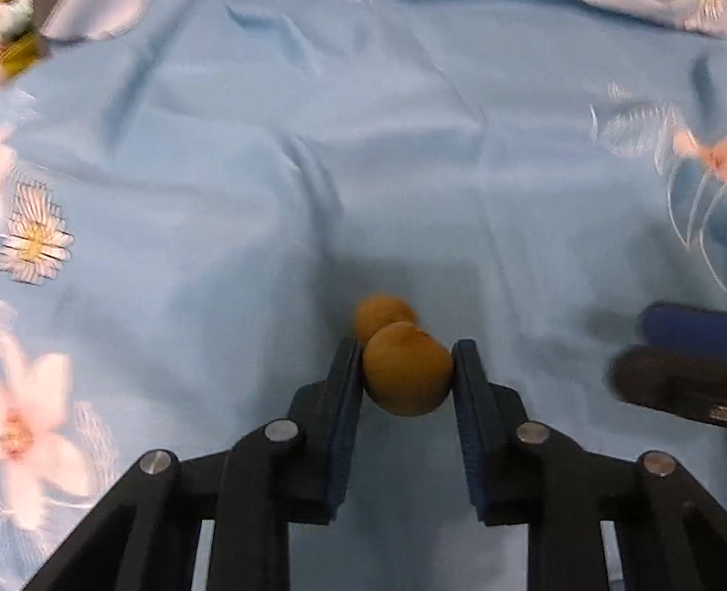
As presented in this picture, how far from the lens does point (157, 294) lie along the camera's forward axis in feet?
0.60

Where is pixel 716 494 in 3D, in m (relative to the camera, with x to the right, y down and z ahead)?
(0.169, 0.109, 0.138)

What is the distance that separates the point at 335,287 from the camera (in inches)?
7.30

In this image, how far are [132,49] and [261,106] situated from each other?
15.0 centimetres

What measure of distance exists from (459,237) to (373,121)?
0.08m

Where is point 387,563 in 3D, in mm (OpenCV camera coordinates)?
(6, 101, 135)

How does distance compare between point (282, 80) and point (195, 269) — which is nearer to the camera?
point (195, 269)

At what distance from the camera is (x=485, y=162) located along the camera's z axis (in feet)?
0.75

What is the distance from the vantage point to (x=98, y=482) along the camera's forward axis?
0.14 metres

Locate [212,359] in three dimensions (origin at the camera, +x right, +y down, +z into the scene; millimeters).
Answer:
(-64, 28, 170)

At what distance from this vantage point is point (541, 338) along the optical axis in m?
0.19

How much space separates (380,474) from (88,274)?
171mm

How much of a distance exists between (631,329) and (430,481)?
13.2 cm

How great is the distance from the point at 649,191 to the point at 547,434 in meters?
0.25

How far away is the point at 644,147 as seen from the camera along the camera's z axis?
242mm

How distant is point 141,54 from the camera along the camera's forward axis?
264 mm

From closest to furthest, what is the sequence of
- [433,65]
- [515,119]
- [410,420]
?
1. [410,420]
2. [515,119]
3. [433,65]

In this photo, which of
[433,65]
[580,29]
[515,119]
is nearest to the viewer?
[515,119]

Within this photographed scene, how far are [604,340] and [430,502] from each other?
0.12 meters

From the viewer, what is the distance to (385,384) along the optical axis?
110 mm

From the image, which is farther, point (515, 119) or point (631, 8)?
point (631, 8)

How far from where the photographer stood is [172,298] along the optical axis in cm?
18.2

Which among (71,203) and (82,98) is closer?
(71,203)
